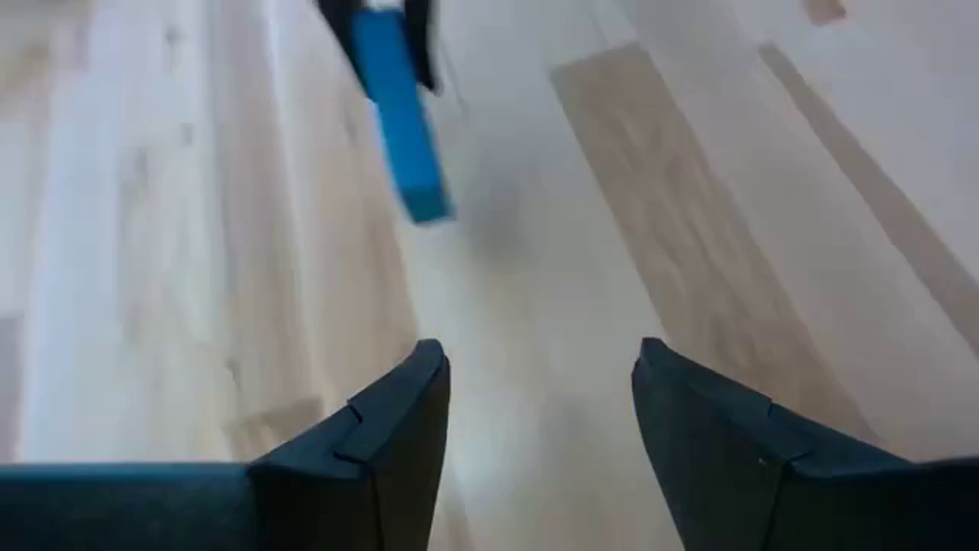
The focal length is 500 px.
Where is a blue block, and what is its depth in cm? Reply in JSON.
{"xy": [383, 54], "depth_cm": 14.8}
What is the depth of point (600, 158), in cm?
21.0
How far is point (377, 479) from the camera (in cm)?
6.0
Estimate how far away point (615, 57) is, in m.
0.230
